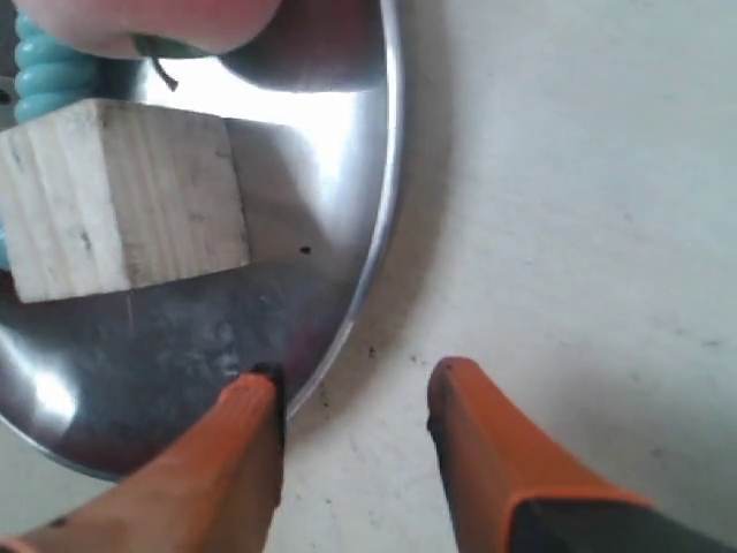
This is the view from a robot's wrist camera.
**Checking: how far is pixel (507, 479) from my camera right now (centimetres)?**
~7.5 cm

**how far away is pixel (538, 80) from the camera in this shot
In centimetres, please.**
~14.6 cm

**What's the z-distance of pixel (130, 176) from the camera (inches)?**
~6.2 in

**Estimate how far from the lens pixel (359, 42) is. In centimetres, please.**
~16.2 cm

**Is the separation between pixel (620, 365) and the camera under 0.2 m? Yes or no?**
Yes

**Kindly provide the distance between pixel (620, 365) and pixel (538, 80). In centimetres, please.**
~7.6 cm

